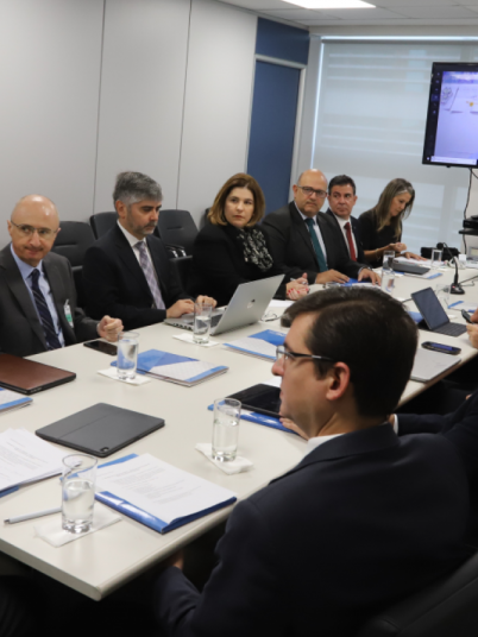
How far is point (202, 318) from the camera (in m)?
3.111
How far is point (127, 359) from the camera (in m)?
2.590
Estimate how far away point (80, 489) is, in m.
1.599
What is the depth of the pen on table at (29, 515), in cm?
164.3
